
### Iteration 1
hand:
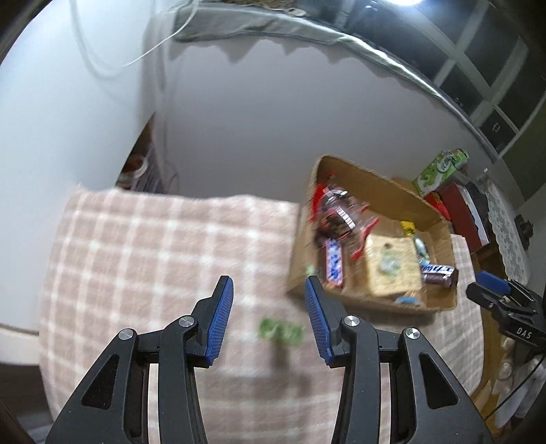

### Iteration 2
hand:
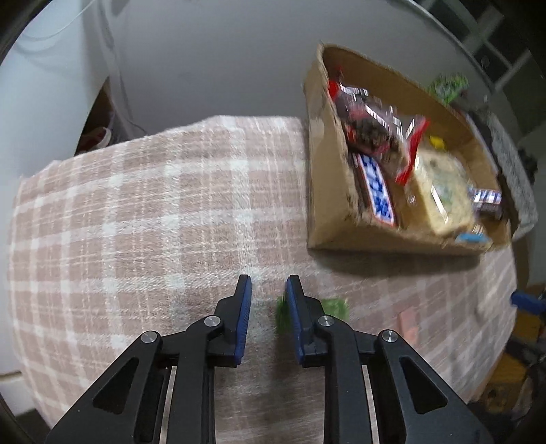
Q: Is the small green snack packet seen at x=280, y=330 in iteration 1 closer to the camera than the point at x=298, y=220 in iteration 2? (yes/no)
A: no
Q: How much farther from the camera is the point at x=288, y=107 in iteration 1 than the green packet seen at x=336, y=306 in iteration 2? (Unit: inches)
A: 16.5 in
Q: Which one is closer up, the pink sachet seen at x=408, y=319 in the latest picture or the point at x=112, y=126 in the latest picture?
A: the pink sachet seen at x=408, y=319 in the latest picture
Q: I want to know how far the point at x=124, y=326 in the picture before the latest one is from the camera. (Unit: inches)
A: 6.3 in
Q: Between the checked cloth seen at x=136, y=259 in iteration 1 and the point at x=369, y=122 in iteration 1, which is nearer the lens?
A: the checked cloth seen at x=136, y=259 in iteration 1
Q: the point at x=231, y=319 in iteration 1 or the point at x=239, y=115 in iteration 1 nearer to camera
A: the point at x=231, y=319 in iteration 1
